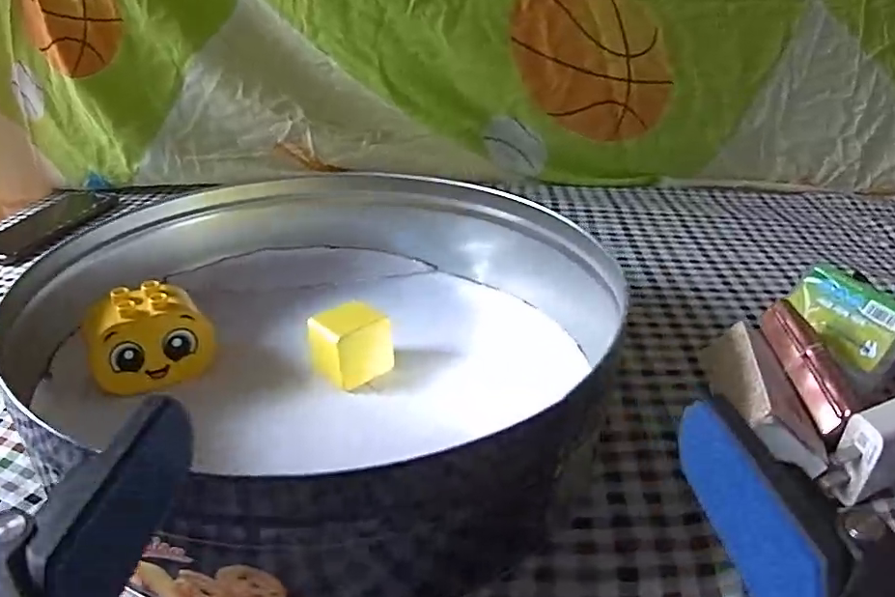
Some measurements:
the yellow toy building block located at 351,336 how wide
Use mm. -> ~38mm
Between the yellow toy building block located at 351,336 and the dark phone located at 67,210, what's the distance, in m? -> ~0.407m
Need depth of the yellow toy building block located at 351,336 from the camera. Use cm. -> ~25.2cm
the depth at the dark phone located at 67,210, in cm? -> ~49.5cm
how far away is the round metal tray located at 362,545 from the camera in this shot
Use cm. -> ~13.3cm
